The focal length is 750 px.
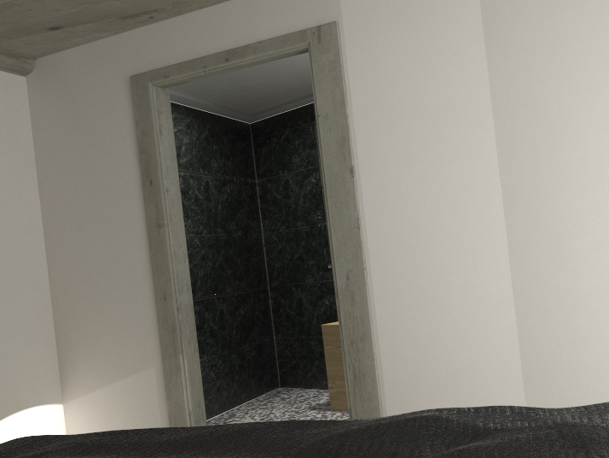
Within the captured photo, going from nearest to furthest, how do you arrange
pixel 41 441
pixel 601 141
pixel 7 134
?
pixel 41 441 < pixel 601 141 < pixel 7 134

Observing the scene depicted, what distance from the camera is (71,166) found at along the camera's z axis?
5179 mm

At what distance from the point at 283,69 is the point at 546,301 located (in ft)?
11.1

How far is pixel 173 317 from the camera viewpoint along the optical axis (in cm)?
471

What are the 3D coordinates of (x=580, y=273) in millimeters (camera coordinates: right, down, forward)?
(1322, 210, 3432)

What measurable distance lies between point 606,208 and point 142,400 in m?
3.08

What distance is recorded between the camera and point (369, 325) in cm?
394

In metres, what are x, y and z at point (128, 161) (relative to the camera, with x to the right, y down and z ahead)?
(-1.06, -0.41, 4.90)

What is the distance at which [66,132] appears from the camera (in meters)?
5.20

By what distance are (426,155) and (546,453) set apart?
8.04ft

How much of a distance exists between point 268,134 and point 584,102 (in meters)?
4.83

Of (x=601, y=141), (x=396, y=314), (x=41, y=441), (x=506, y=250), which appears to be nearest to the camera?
(x=41, y=441)

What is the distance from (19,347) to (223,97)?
9.65 feet

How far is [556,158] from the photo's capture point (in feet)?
11.5

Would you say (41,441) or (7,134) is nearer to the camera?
(41,441)

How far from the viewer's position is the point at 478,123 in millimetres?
3702

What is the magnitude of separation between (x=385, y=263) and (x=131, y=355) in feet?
6.22

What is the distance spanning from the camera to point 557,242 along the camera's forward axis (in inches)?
138

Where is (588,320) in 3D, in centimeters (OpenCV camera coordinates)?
(136, 44, 341)

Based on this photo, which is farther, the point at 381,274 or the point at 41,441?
the point at 381,274

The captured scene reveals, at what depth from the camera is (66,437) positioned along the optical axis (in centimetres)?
259

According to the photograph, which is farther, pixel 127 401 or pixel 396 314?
pixel 127 401

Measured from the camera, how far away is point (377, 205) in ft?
12.9
